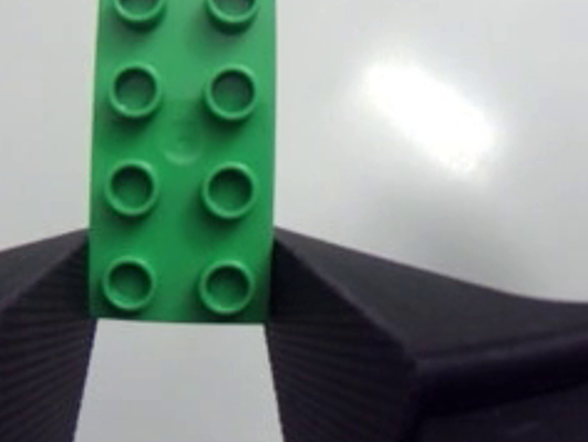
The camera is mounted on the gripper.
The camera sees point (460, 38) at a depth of 31.2 cm.
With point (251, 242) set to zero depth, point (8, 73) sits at 17.6 cm.
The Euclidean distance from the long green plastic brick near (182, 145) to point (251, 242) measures 2.0 cm.
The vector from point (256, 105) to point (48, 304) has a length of 4.7 cm.
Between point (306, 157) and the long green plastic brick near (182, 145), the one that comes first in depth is the long green plastic brick near (182, 145).
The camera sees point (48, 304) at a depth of 7.1 cm.
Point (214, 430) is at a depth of 24.2 cm.
